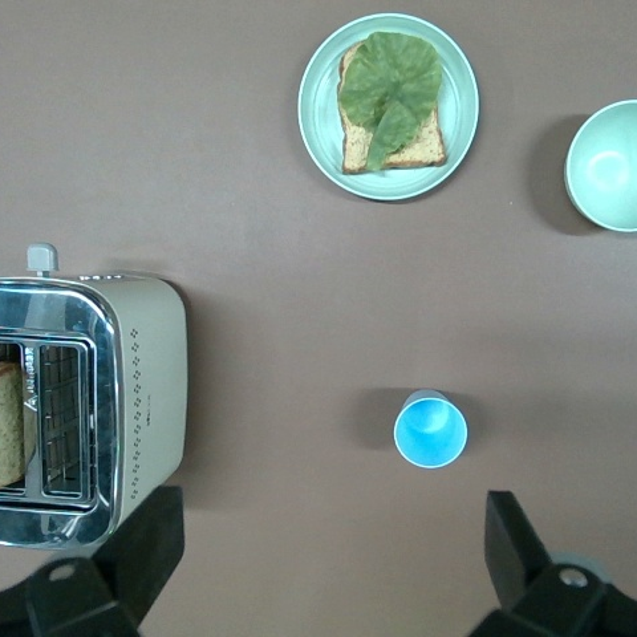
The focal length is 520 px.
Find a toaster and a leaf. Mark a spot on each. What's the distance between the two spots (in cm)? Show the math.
Toaster: at (96, 341), depth: about 44.8 cm
Leaf: at (392, 85), depth: about 55.9 cm
Gap in the image plane: about 38.2 cm
Depth gap = 55.9 - 44.8 = 11.1 cm
Straight-line distance = sqrt(gap in the image plane^2 + depth gap^2) = sqrt(38.2^2 + 11.1^2) = 39.8 cm
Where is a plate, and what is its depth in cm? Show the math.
Location: (320, 126)
Edge pixels: (299, 106), (478, 106)
Apparent size = 478 - 299 = 179 px
Physical size: about 20.0 cm
Depth = focal length * physical size / apparent size = 520 * 20.0 / 179 = 58.1 cm
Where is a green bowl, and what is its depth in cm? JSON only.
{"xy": [631, 171], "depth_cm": 57.5}
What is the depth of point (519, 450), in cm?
63.0
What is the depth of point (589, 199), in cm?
57.8
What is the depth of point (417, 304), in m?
0.614
